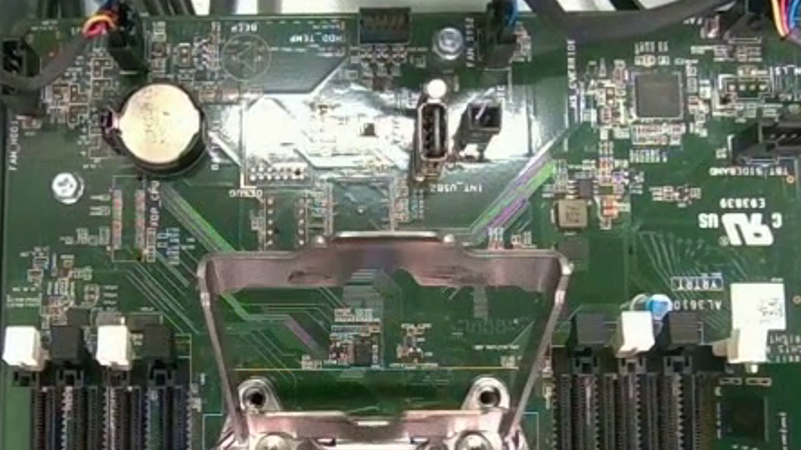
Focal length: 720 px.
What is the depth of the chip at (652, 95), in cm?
18.4
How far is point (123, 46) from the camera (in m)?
0.17
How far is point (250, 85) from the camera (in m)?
0.18
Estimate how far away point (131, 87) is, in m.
0.18
